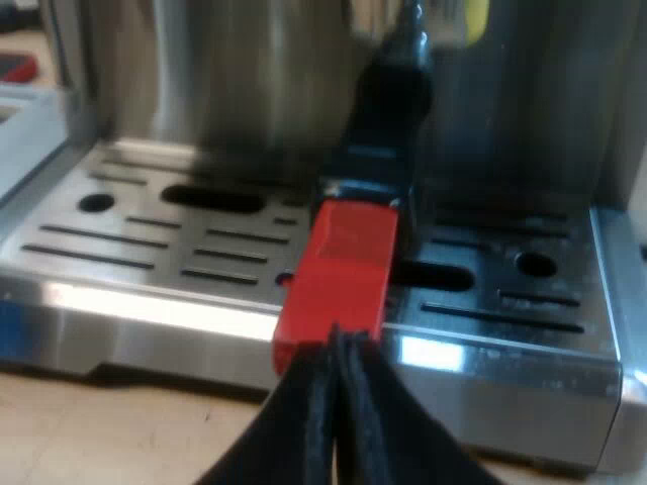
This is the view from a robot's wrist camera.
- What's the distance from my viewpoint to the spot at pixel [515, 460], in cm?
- approximately 27.1 centimetres
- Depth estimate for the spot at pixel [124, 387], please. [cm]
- approximately 30.2 centimetres
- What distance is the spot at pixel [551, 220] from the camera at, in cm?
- approximately 31.3 centimetres
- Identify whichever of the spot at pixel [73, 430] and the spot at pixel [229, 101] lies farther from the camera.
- the spot at pixel [229, 101]
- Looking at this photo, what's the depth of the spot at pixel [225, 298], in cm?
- approximately 27.0 centimetres
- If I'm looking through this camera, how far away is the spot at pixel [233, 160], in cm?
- approximately 35.4 centimetres
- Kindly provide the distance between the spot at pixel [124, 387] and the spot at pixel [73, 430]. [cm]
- approximately 3.0 centimetres
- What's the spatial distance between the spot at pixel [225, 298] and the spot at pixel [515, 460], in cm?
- approximately 14.4 centimetres
